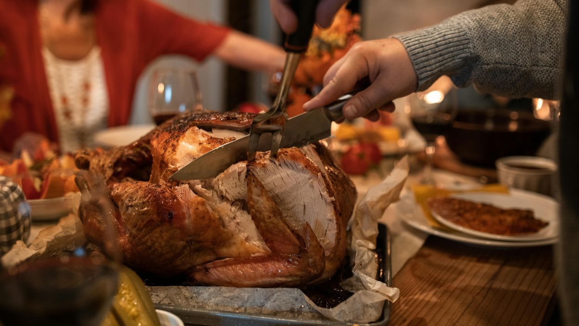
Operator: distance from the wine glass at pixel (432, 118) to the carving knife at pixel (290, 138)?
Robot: 52.0 cm.
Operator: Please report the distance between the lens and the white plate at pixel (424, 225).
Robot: 106.4 cm.
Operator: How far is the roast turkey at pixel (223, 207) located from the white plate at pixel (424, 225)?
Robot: 36.3 cm.
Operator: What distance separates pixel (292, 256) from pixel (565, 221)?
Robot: 33.1 cm.
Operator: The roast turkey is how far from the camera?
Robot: 85.6 cm.
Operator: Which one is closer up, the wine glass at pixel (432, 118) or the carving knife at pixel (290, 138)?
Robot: The carving knife.
